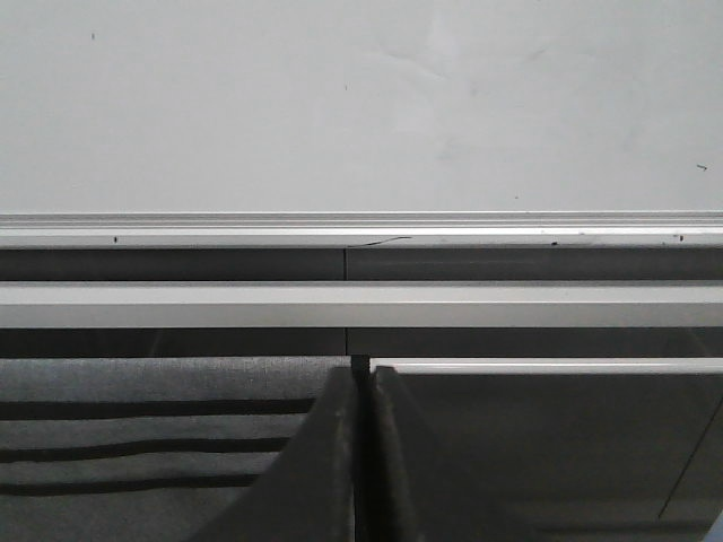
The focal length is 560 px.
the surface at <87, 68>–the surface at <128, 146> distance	37 millimeters
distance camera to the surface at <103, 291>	318 millimeters
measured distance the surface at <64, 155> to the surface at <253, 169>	90 millimeters
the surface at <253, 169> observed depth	271 millimeters
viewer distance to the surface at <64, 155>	269 millimeters
